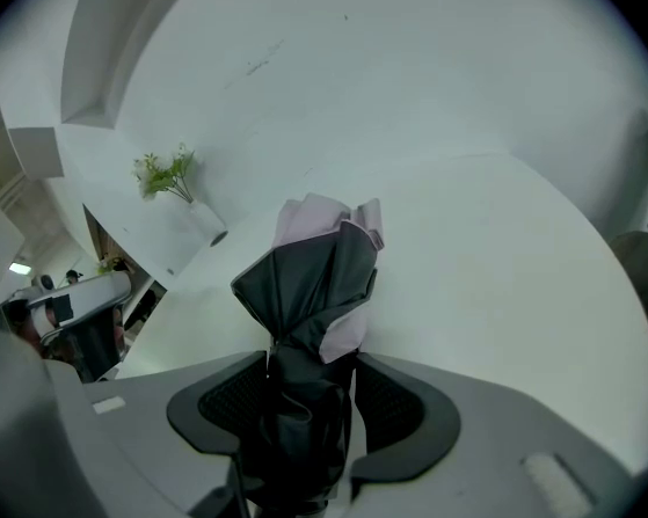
Which lies at a shorter distance from the camera: point 201,219 or point 177,299?
Answer:
Point 177,299
Estimate the true distance between point 363,116 and point 201,219.
Answer:
485 mm
Based on this photo, what's the distance between point 414,159 and the folded umbrella @ 314,287?
Answer:
327 mm
What distance separates the folded umbrella @ 314,287 from the camera?
Answer:
100 mm
Say the depth of point 414,159.
Answer:
287 mm
Point 386,117 is how far from the camera?
Answer:
248 mm
what is distance of point 375,308 to the camera
Answer:
141 mm
